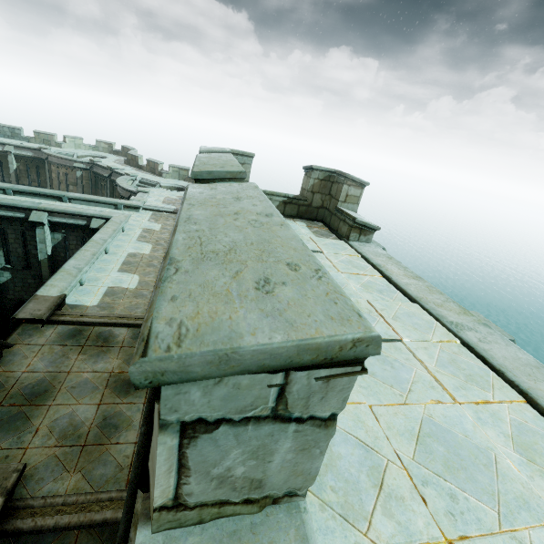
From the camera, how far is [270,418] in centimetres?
89

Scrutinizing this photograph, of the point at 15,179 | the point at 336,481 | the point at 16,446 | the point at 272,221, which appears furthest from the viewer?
the point at 15,179

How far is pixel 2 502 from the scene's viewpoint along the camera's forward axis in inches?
178

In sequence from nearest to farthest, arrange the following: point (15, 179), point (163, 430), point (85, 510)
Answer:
point (163, 430) < point (85, 510) < point (15, 179)

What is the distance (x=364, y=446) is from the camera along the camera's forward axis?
2.05m

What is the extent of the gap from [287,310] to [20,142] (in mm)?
46856

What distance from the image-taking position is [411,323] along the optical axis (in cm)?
379

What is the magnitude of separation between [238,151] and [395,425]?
623 cm

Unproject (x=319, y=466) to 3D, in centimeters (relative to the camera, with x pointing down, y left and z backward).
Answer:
(67, -16, -103)

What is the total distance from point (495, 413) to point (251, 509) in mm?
2647

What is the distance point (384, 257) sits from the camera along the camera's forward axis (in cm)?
599

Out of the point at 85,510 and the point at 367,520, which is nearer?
the point at 367,520

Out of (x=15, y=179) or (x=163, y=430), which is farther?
(x=15, y=179)

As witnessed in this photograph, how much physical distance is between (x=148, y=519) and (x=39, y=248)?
69.4 ft

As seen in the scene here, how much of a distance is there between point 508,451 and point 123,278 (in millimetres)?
13114

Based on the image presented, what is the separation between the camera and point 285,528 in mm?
1054

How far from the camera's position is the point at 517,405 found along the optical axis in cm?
284

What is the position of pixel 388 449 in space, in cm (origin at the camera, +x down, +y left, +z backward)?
(124, -81, -208)

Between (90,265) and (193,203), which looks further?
(90,265)

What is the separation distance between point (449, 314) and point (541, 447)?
1.94m

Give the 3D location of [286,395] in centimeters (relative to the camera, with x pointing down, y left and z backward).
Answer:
(35, -4, -84)

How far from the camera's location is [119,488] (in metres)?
5.51

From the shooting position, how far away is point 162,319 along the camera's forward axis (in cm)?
82
